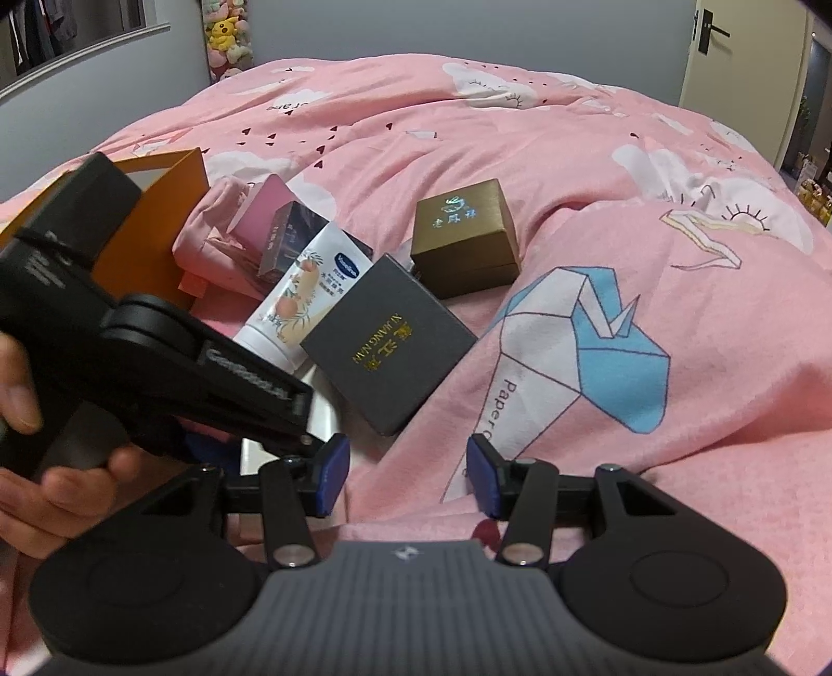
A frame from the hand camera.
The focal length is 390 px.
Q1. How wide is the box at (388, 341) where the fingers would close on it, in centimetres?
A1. Around 7.0 cm.

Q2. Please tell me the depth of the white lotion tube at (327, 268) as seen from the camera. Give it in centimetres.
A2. Around 24.1 cm.

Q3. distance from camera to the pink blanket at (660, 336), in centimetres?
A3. Around 12.6 cm.

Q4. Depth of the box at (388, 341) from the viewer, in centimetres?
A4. Around 20.7 cm.

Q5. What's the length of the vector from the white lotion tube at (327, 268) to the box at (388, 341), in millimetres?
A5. Around 71 mm.

